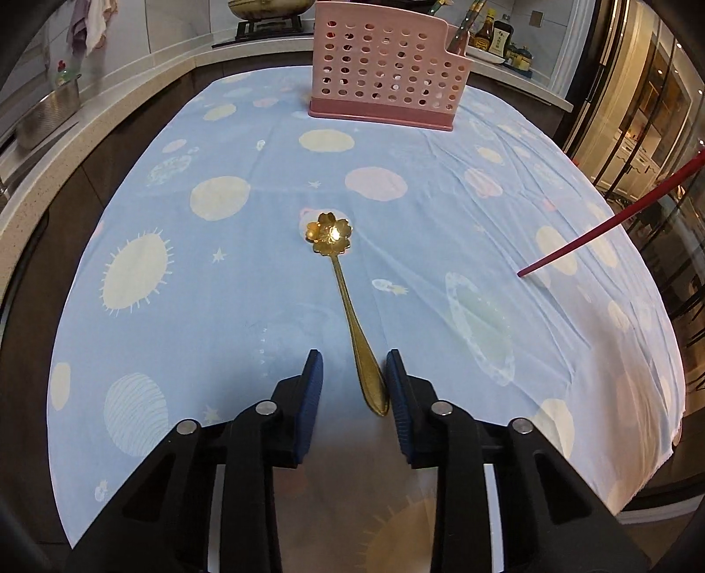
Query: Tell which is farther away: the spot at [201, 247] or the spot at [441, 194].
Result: the spot at [441, 194]
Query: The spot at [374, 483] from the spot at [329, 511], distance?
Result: approx. 24 mm
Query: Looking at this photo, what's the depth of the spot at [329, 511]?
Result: approx. 87 mm
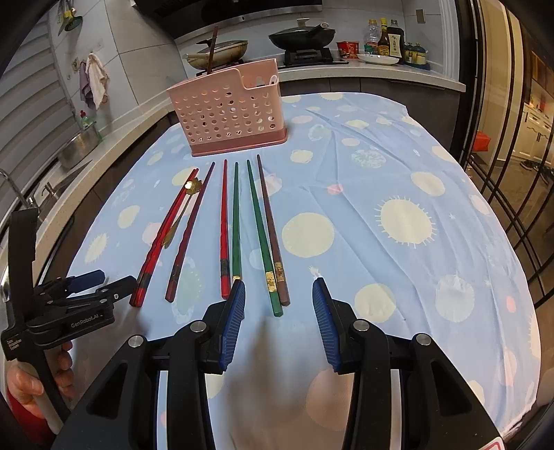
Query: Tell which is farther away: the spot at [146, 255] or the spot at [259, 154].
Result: the spot at [259, 154]
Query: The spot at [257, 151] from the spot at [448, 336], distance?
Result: approx. 353 mm
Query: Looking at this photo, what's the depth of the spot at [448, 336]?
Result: approx. 115 mm
